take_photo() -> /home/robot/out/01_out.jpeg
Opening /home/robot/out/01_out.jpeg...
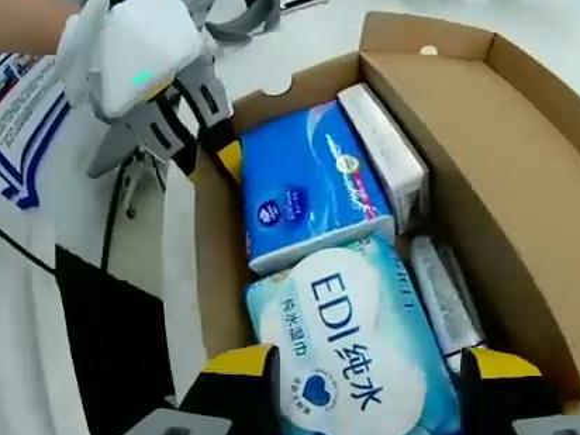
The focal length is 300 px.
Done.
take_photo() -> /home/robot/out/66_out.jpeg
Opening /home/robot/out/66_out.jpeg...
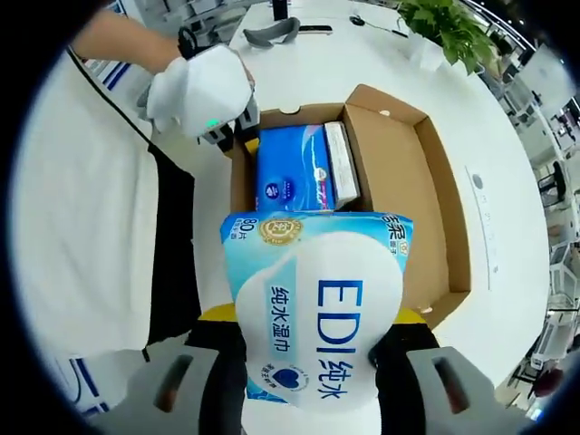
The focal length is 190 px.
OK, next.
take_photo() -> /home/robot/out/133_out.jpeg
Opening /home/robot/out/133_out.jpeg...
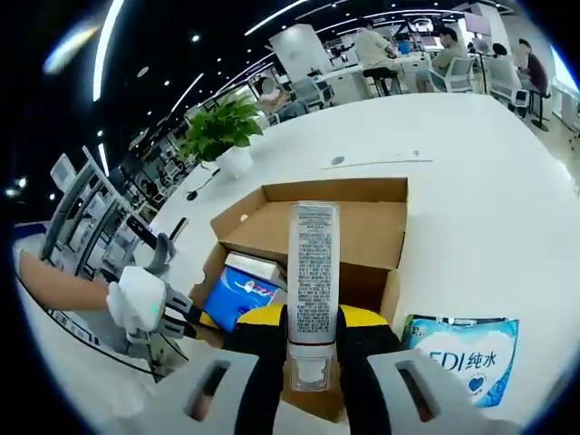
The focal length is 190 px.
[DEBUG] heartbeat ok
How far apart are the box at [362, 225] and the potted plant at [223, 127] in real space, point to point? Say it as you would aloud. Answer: sixty-three centimetres
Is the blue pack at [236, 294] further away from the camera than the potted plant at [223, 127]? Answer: no
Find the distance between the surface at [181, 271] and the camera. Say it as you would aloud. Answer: fifty centimetres
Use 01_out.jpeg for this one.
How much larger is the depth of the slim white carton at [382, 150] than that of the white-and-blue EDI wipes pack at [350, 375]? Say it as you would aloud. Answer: six centimetres
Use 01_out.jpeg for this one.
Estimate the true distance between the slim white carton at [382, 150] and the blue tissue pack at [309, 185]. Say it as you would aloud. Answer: five centimetres
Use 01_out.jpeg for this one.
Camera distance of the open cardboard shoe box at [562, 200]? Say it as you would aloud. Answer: twelve centimetres
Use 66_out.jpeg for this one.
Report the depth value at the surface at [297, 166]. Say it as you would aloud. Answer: twenty-four centimetres
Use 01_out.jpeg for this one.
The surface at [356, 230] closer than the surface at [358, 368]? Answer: no
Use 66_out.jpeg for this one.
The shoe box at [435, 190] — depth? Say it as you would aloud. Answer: twenty-five centimetres
